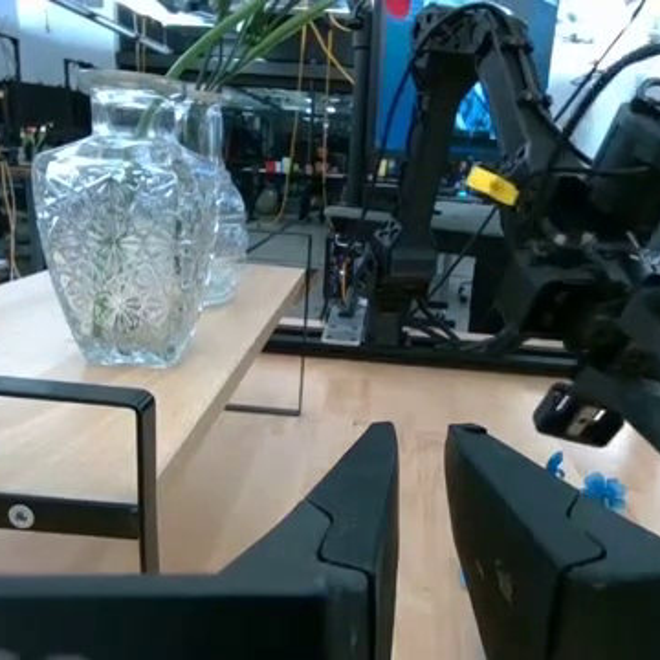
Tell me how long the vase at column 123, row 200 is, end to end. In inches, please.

5.1 in end to end.

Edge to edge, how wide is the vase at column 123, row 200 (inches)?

2.8 in or so.

